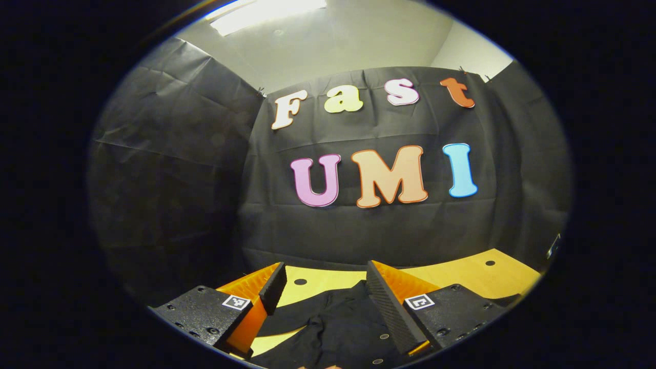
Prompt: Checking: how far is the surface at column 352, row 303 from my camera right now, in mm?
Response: Estimated at 365 mm.

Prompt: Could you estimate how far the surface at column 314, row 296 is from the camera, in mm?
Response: Looks like 422 mm.

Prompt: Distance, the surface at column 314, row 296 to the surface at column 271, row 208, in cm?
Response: approx 64.7 cm

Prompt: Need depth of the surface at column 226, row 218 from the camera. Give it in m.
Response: Looks like 0.797 m.

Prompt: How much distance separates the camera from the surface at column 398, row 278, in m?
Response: It's 0.099 m away.

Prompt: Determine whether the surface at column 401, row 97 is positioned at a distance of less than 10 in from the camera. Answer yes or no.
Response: no

